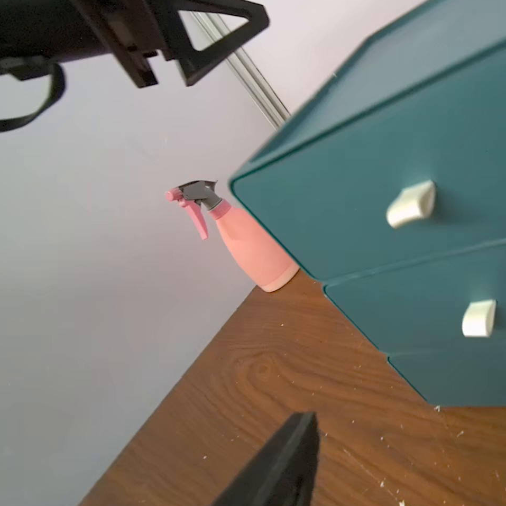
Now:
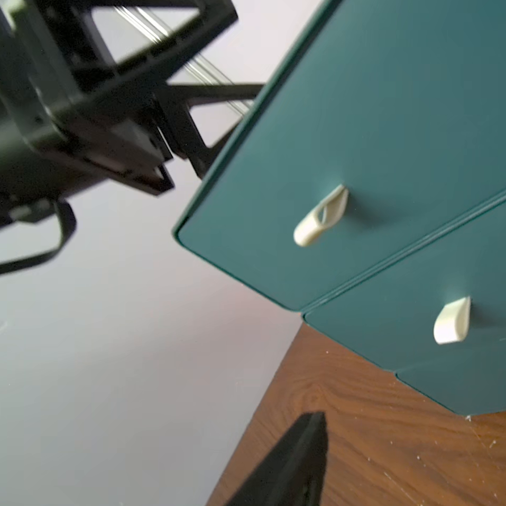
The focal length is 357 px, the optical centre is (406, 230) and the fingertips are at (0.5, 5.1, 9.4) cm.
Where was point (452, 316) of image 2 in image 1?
[481, 314]
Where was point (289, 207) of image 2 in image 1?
[372, 188]
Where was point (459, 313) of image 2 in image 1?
[487, 313]
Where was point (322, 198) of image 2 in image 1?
[408, 188]
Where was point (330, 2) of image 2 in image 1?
[499, 44]
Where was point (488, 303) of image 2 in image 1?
out of view
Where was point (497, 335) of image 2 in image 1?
[504, 338]
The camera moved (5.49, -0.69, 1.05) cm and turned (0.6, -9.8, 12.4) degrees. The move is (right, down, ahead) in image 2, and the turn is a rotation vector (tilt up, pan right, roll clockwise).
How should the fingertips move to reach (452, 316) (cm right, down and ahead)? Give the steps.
Match in image 1: (481, 314)
Lens distortion: small
Without the rotation = (481, 314) rotated by (-0.6, 9.8, -12.4) degrees = (566, 297)
Parallax in x = 566 − 452 = 114 px
Pixels from centre = 566 − 406 = 160 px
Depth = (focal length × move right − pixels from centre × move ahead) / parallax = (357 × 5.49 − 160 × 1.05) / 114 = (1959.93 − 168) / 114 = 1791.93 / 114 = 15.7 cm
Right of the camera ≈ 2.0 cm
Down from the camera ≈ 3.5 cm
Offset = (right, down, depth) − fingertips = (2.0, 3.5, 15.7) − (0.5, 5.1, 9.4) = (1.5, -1.6, 6.3) cm
Between the fingers? no
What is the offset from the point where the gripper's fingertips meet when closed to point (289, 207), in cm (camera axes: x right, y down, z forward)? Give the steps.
Match in image 1: (372, 188)
Lens distortion: small
Without the rotation = (372, 188) rotated by (-0.6, 9.8, -12.4) degrees = (425, 194)
Parallax in x = 425 − 289 = 136 px
Pixels from centre = 425 − 406 = 19 px
Depth = (focal length × move right − pixels from centre × move ahead) / parallax = (357 × 5.49 − 19 × 1.05) / 136 = (1959.93 − 19.95) / 136 = 1939.98 / 136 = 14.3 cm
Right of the camera = (x − centre x) × depth / focal length = (289 − 406) × 14.3 / 357 = -4.7 cm
Down from the camera = (y − centre y) × depth / focal length = (207 − 230) × 14.3 / 357 = -0.9 cm
Offset = (right, down, depth) − fingertips = (-4.7, -0.9, 14.3) − (0.5, 5.1, 9.4) = (-5.2, -6.0, 4.9) cm
Between the fingers? no
